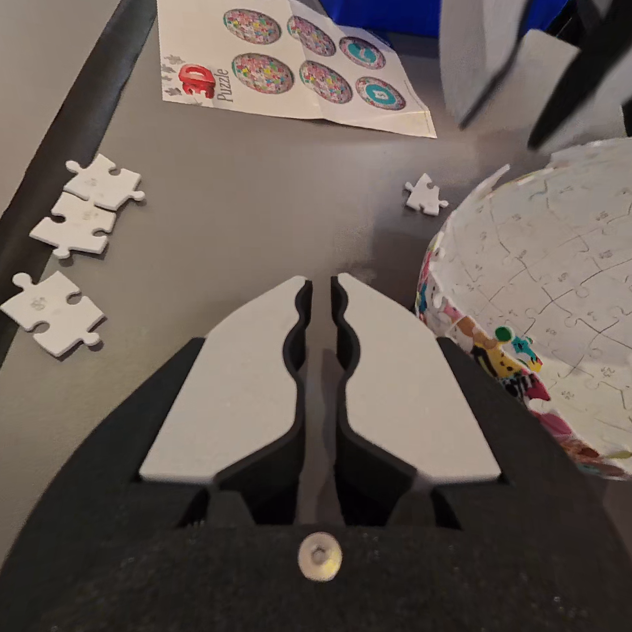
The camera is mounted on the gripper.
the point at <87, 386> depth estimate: 145 mm
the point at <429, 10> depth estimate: 343 mm
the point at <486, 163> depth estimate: 303 mm
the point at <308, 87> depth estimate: 268 mm
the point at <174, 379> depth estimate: 84 mm
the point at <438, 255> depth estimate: 140 mm
